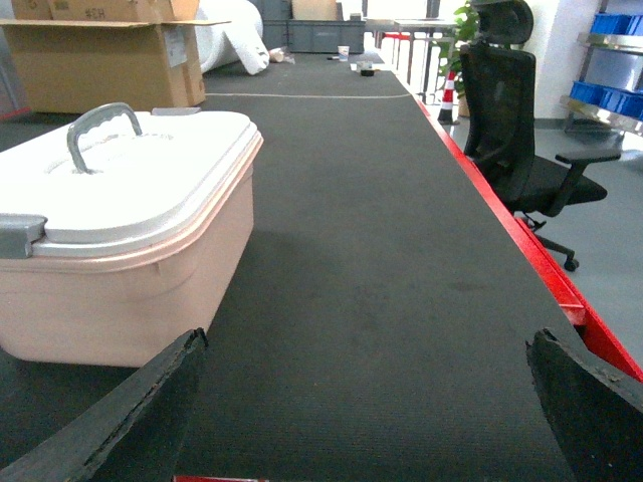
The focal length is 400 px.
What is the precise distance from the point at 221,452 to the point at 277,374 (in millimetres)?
82

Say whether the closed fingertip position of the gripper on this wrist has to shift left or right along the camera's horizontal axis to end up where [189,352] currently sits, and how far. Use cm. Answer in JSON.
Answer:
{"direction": "left", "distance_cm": 4.1}

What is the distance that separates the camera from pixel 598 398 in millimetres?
77

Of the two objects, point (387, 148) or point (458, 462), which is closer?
point (458, 462)

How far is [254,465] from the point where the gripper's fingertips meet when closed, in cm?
25.9

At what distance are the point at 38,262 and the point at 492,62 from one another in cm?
162.9

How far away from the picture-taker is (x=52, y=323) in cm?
32.8

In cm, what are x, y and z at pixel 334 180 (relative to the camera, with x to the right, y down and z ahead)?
(1.0, -13.8, 78.7)

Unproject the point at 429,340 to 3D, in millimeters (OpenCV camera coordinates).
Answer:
(102, 91, 412)

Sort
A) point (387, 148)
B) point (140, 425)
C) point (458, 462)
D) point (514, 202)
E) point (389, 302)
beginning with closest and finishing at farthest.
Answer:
1. point (140, 425)
2. point (458, 462)
3. point (389, 302)
4. point (387, 148)
5. point (514, 202)

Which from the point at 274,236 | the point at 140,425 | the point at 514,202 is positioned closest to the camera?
the point at 140,425

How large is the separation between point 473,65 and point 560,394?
1800mm

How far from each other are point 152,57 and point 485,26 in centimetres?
122.2

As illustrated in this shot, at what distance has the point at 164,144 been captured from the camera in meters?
0.42

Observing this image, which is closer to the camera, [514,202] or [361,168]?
[361,168]

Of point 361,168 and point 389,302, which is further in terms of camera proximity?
point 361,168

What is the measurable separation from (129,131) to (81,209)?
0.695 feet

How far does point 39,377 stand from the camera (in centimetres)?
37.1

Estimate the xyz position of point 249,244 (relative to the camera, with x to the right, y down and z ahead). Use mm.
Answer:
(-111, -9, 572)

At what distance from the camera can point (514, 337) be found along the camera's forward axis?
416 mm

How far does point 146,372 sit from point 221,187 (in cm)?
30.4

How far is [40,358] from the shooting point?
364mm

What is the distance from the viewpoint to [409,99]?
4.782 ft

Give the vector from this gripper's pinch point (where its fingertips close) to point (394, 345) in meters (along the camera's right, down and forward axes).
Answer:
(0.057, 0.072, 0.305)

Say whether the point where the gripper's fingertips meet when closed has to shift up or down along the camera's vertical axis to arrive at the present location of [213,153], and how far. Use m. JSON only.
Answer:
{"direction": "up", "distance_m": 0.119}

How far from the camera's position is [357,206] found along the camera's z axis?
2.250ft

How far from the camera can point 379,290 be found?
0.48 metres
